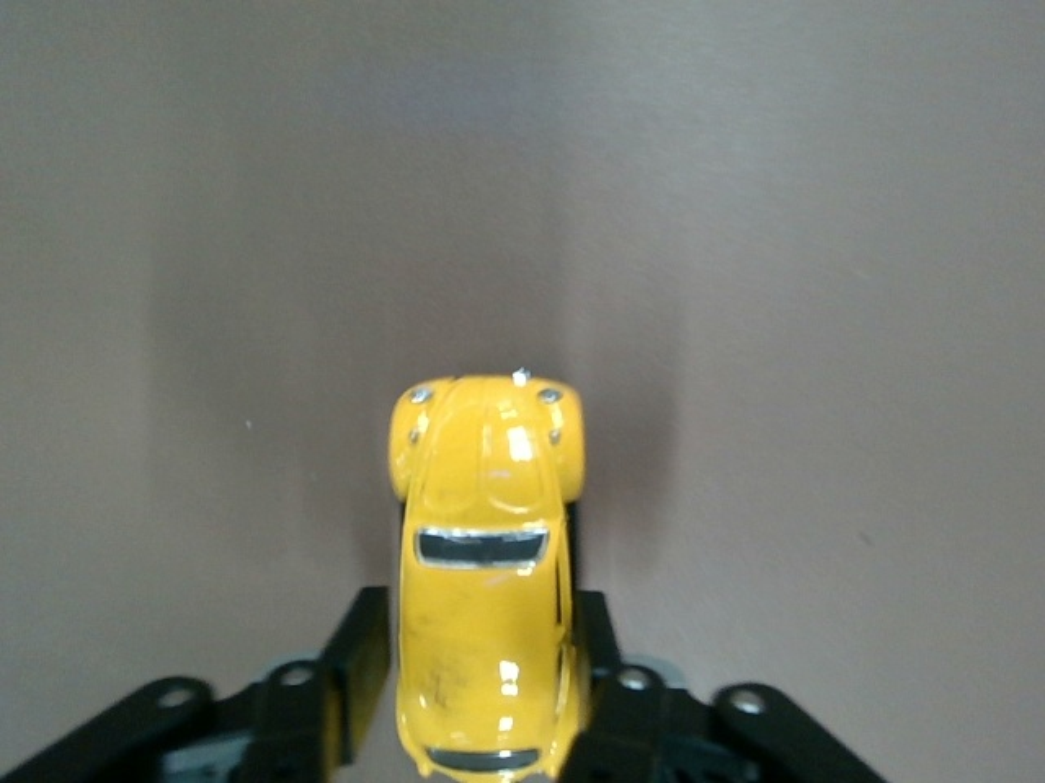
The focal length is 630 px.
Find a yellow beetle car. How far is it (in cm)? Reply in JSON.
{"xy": [484, 447], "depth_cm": 13.4}
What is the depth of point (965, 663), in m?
0.16
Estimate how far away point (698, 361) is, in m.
0.16
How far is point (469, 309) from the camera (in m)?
0.17
